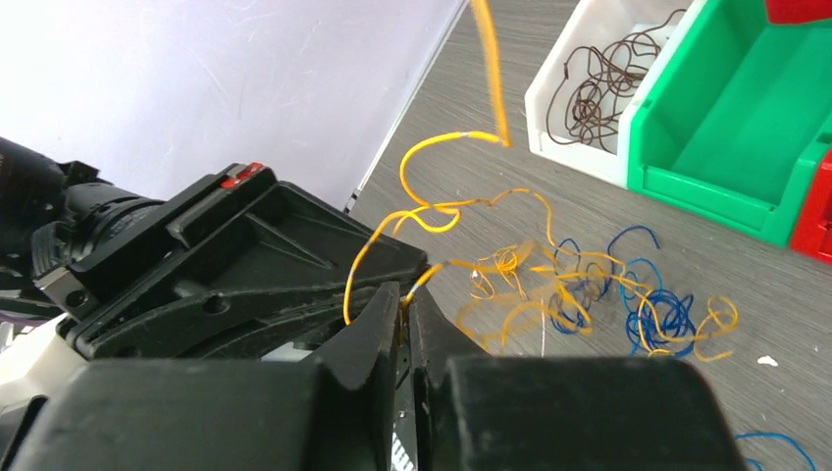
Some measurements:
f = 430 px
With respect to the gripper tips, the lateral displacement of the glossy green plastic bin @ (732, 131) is 27.0 centimetres to the right.
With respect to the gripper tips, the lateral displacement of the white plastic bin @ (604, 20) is 19.8 centimetres to the right.
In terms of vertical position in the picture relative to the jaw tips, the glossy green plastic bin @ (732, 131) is further up.
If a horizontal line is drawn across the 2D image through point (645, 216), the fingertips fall below it.
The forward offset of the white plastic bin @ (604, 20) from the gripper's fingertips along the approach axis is 35.6 centimetres.
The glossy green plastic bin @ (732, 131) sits 34.7 centimetres from the camera.
